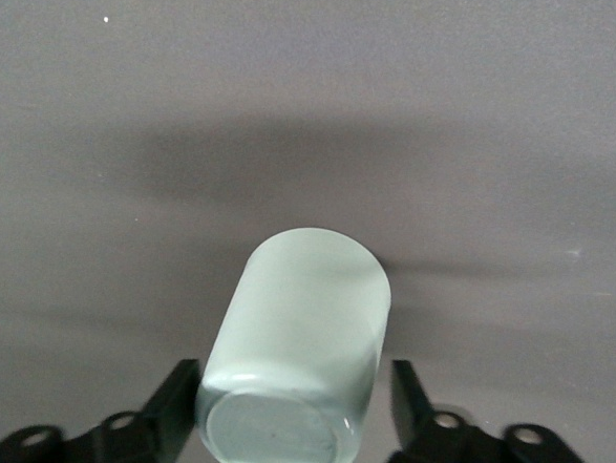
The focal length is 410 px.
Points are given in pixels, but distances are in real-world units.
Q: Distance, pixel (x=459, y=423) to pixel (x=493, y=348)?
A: 0.101 m
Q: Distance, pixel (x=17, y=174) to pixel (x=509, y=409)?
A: 0.275 m
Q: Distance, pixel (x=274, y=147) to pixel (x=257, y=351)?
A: 0.087 m
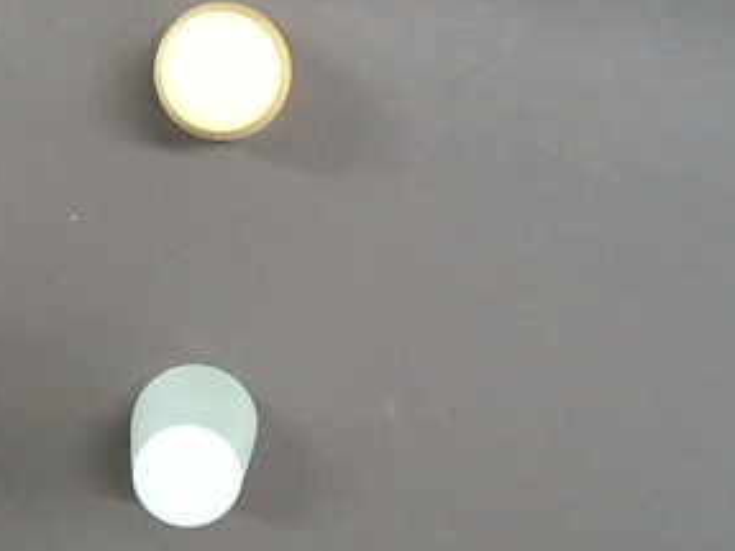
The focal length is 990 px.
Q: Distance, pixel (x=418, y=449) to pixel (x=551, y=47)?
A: 0.243 m
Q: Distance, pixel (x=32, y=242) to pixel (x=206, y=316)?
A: 0.110 m
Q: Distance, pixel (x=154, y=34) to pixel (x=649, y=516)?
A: 0.410 m
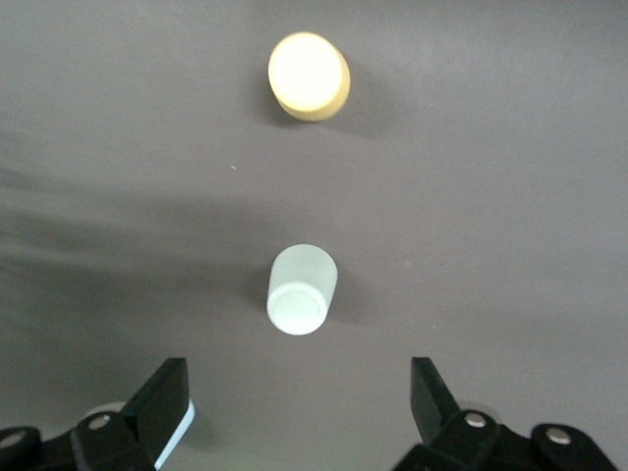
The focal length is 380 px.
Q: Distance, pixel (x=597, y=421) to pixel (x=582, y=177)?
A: 0.318 m
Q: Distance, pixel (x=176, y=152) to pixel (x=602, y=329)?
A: 0.522 m
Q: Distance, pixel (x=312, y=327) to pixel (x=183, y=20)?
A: 0.318 m
